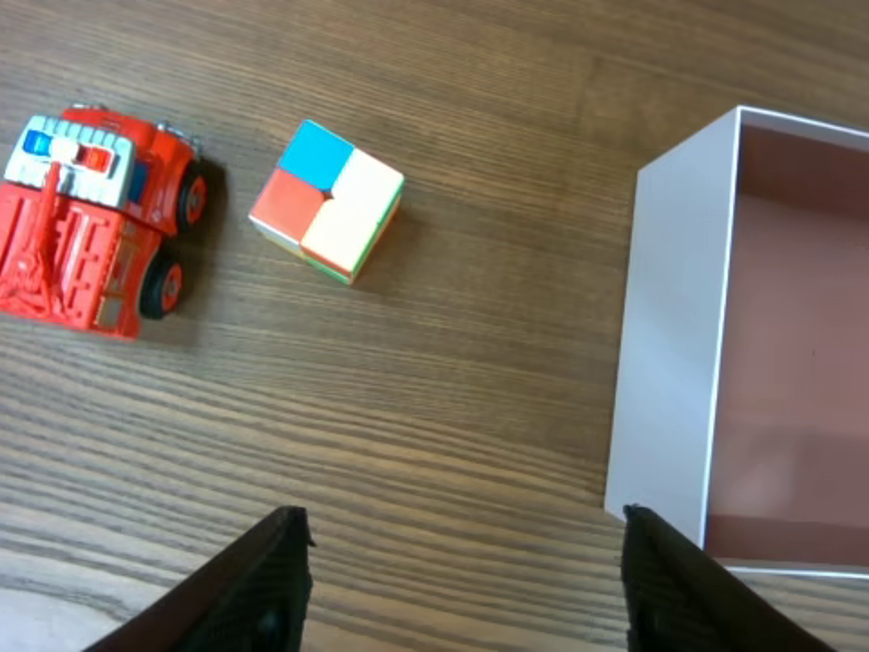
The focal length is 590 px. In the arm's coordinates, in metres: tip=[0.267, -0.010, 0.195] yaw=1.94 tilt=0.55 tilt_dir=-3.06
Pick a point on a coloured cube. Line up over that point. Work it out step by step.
Coloured cube: pixel (330, 198)
Where the gripper would land: (397, 420)
Error right in the picture ≈ -0.033 m
Error up in the picture ≈ 0.098 m
Picture right, in the arm's axes = (cos(yaw), sin(yaw)) = (cos(1.94), sin(1.94)) = (-0.361, 0.933)
Picture up, in the arm's axes = (-sin(yaw), cos(yaw)) = (-0.933, -0.361)
Move = error right × picture right + error up × picture up = -0.033 × (-0.361, 0.933) + 0.098 × (-0.933, -0.361) = (-0.080, -0.066) m
Goal = tip + move = (0.267, -0.010) + (-0.080, -0.066) = (0.187, -0.076) m
Length of the move = √((-0.080)² + (-0.066)²) = 0.104 m
Lined up to begin with (within 0.02 m)? 0.104 ≥ 0.02, so no
